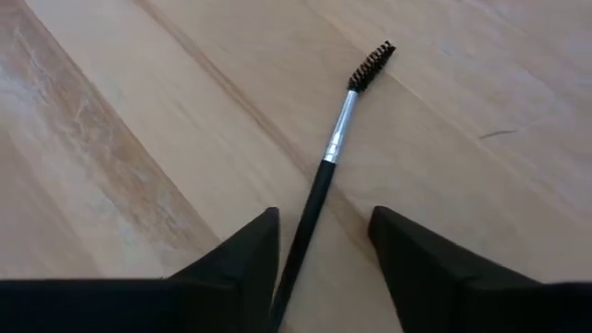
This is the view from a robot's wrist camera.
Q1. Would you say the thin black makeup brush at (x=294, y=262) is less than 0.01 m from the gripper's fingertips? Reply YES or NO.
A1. NO.

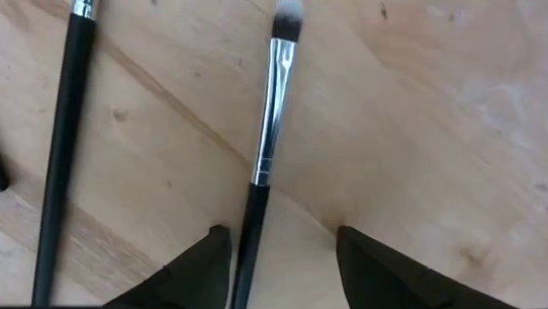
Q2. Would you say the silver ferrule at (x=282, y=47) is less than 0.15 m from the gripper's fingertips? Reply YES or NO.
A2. YES.

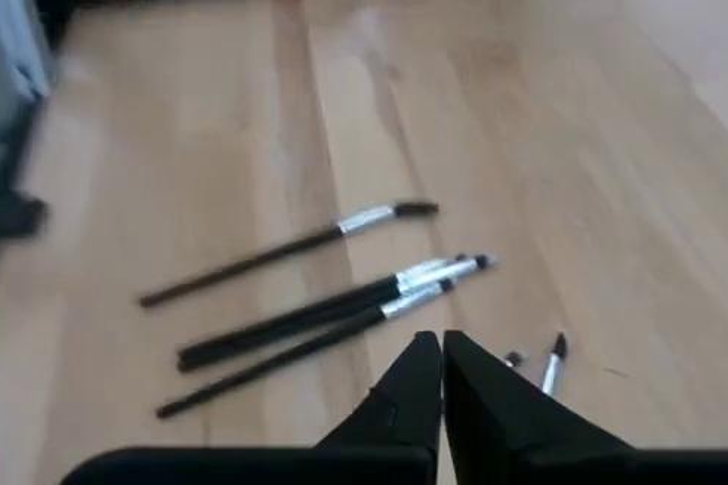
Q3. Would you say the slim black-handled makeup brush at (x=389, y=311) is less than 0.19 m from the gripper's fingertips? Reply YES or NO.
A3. YES.

